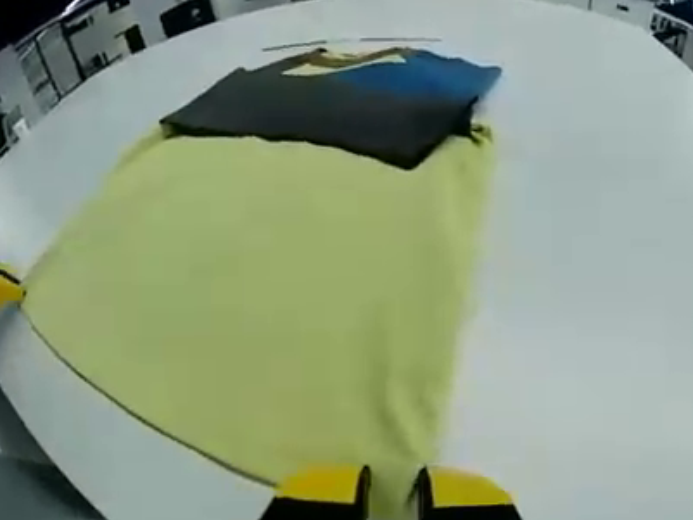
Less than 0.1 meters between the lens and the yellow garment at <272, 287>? No
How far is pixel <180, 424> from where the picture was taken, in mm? Around 133 millimeters
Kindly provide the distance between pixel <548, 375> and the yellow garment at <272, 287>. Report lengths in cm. Around 12.9 centimeters
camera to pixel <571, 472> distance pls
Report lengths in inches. Around 3.6 inches
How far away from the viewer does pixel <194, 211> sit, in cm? Around 23.2 centimeters
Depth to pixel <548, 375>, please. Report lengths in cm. Around 11.9 centimeters
